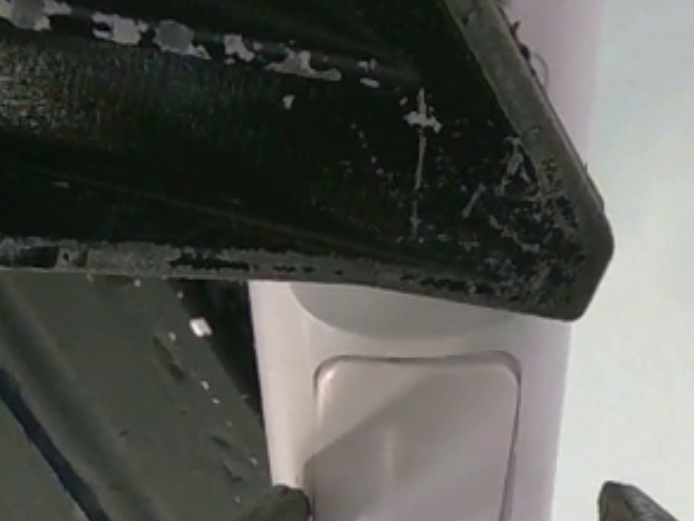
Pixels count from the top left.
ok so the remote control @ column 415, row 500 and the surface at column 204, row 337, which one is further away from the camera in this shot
The surface at column 204, row 337
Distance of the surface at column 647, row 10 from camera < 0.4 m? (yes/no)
Yes
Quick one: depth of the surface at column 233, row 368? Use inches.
11.2 in
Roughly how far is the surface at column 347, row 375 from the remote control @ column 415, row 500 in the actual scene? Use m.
0.025 m
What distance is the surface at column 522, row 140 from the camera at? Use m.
0.109 m
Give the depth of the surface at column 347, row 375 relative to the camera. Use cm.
13.3 cm
